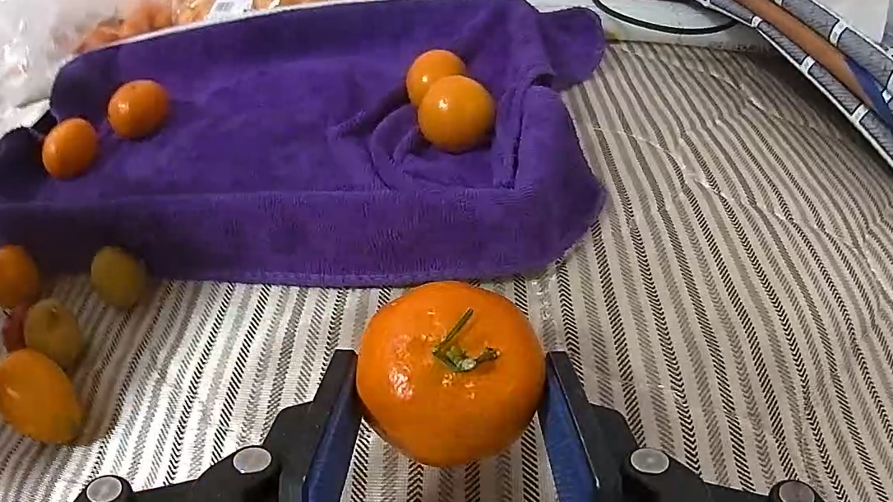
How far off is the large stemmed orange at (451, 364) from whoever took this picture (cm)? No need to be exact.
10 cm
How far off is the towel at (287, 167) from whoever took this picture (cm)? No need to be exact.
23 cm
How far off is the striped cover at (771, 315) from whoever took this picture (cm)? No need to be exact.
15 cm
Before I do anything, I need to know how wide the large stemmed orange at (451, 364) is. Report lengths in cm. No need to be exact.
4 cm
